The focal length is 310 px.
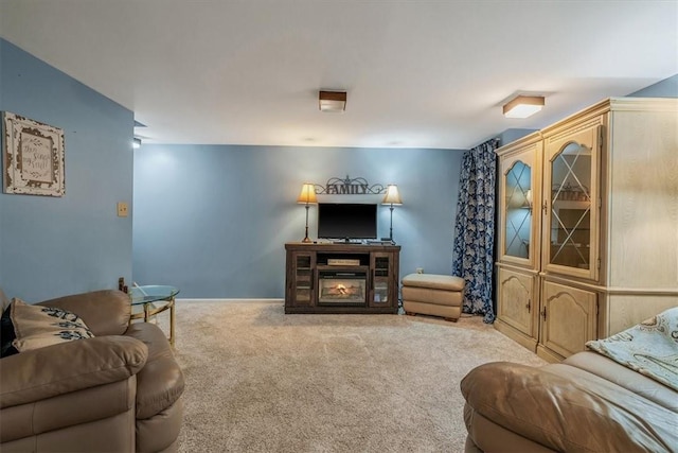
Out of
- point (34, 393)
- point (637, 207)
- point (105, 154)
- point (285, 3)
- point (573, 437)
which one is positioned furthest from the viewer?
point (105, 154)

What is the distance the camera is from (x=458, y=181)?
15.1 ft

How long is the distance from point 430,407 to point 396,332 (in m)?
1.41

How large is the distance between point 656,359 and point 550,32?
183cm

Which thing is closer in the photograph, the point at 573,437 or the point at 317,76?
the point at 573,437

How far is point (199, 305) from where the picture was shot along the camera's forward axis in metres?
4.38

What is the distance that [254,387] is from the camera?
2188 millimetres

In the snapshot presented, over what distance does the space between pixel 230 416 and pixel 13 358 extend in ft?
3.61

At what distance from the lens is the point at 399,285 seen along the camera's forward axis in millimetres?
4516

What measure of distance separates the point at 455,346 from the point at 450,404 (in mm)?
1071

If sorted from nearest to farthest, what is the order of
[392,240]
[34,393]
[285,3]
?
[34,393]
[285,3]
[392,240]

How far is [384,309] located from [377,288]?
0.28m

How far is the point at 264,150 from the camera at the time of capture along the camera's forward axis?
15.1 ft

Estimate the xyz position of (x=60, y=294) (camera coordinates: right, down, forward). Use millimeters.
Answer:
(-2044, 498, 2287)

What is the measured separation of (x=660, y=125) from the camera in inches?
82.7

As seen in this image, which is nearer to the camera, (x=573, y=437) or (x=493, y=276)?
(x=573, y=437)

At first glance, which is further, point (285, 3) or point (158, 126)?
point (158, 126)

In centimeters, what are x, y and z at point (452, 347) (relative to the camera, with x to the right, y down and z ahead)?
(109, 116, 298)

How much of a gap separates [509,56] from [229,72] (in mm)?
1910

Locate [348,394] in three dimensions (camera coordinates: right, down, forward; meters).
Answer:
(0.06, 1.14, 2.12)

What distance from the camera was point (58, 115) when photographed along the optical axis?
2250mm

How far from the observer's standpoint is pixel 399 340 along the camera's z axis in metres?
3.16

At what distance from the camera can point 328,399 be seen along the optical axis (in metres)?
2.05
